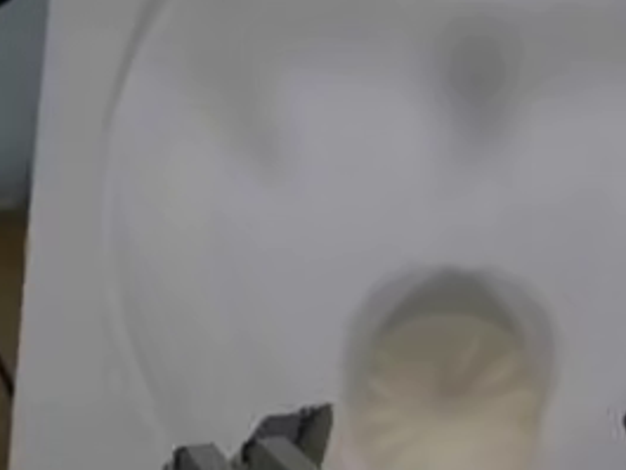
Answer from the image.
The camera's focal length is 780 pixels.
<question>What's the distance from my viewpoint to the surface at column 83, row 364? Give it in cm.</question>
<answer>It's roughly 34.9 centimetres from the lens.</answer>
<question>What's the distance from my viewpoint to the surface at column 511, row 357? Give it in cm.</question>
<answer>It's roughly 30.3 centimetres from the lens.</answer>
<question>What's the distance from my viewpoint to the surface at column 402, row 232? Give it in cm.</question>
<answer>It's roughly 33.7 centimetres from the lens.</answer>
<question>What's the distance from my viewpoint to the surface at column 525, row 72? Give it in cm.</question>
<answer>It's roughly 33.3 centimetres from the lens.</answer>
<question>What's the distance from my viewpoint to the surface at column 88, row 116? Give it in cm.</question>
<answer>It's roughly 35.4 centimetres from the lens.</answer>
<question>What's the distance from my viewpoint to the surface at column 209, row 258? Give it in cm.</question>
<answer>It's roughly 33.6 centimetres from the lens.</answer>
